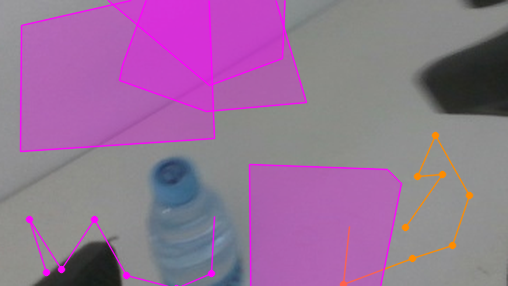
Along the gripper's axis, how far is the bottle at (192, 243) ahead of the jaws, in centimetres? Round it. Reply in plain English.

The approach-axis offset between the TCP and the bottle at (192, 243) is 27 cm.

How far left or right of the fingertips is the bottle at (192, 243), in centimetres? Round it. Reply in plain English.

The off-center distance of the bottle at (192, 243) from the gripper centerline is 7 cm to the left.

